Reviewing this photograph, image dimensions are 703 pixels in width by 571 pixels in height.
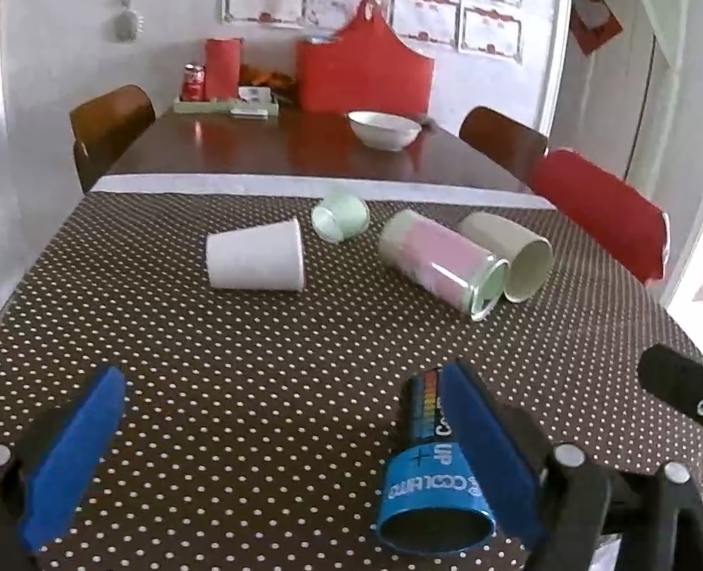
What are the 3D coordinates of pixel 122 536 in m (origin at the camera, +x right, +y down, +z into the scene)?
(-0.126, 0.154, 0.197)

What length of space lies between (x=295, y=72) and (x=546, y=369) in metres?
1.265

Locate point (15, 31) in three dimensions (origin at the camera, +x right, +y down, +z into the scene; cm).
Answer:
(-113.0, -87.6, 95.4)

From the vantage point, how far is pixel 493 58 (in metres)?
1.418

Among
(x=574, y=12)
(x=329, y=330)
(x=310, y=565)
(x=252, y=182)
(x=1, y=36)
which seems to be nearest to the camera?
(x=310, y=565)

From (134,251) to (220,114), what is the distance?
731mm

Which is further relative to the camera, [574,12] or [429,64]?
[574,12]

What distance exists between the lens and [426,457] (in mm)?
224

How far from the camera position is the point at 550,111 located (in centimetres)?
158.3

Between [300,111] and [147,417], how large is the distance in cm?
108.3

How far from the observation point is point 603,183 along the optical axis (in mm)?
812

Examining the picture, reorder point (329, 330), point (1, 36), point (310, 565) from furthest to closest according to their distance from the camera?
point (1, 36), point (329, 330), point (310, 565)

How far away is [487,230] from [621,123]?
7.311ft

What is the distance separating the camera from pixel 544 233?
2.186ft

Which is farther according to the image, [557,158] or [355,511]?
[557,158]

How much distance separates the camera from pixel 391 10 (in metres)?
1.251

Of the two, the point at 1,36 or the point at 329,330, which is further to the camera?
the point at 1,36

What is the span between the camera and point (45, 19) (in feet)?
3.183

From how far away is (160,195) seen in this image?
577 millimetres

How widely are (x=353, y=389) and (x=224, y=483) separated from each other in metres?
0.130

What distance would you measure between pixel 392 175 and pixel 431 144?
31.8 centimetres

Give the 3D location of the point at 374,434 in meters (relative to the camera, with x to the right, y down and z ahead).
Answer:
(0.019, 0.109, 0.304)

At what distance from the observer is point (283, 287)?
0.413 metres
